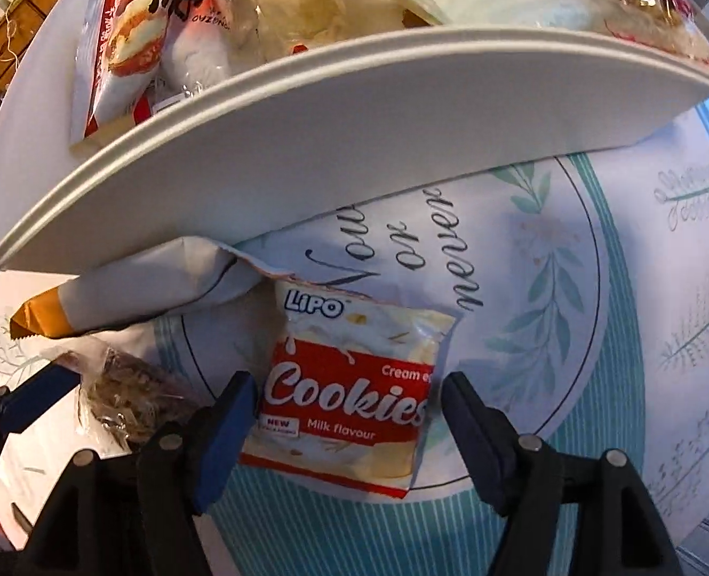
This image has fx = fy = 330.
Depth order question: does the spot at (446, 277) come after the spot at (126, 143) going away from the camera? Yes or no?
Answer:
Yes.
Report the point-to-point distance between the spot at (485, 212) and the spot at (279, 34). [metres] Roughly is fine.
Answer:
0.12 metres.
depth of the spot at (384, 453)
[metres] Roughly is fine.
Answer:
0.11 metres.
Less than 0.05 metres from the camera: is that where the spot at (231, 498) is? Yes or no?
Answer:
No.
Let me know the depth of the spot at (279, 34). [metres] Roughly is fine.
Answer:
0.11 metres.
